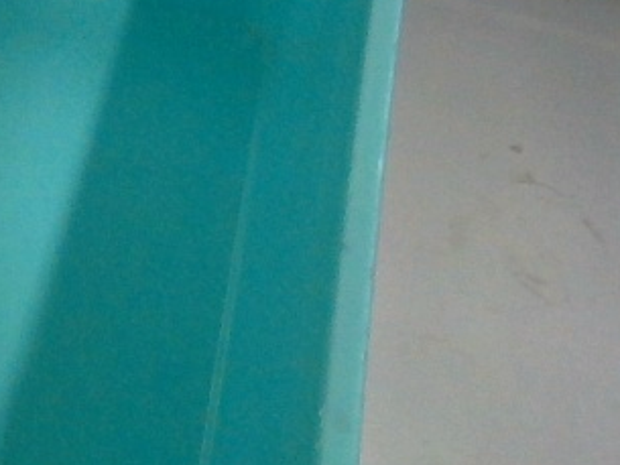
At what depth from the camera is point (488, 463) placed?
0.27m

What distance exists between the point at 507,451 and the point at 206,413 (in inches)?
5.57

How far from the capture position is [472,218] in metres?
0.33

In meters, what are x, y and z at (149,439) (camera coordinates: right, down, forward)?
(-0.034, 0.043, 0.165)

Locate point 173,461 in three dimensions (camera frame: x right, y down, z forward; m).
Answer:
(-0.028, 0.048, 0.164)

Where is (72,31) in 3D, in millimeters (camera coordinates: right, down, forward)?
(-60, -51, 204)

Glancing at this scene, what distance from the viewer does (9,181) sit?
184 mm

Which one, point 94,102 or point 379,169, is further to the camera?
point 94,102

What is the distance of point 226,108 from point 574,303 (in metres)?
0.17

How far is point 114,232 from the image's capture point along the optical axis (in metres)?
0.18

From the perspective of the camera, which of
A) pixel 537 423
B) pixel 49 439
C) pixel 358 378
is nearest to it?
pixel 358 378

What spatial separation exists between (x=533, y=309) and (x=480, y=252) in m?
0.03

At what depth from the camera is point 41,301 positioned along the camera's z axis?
0.569ft

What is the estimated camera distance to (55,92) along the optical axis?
7.71 inches

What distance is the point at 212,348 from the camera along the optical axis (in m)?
0.18

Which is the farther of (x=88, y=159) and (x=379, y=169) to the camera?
(x=88, y=159)

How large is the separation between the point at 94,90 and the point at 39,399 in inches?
3.08

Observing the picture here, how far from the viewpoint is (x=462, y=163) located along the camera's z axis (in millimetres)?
342

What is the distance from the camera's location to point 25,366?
0.545ft

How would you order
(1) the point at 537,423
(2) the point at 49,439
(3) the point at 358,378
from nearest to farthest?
(3) the point at 358,378 → (2) the point at 49,439 → (1) the point at 537,423

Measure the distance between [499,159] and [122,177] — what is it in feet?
0.65

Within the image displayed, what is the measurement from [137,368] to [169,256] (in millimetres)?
28
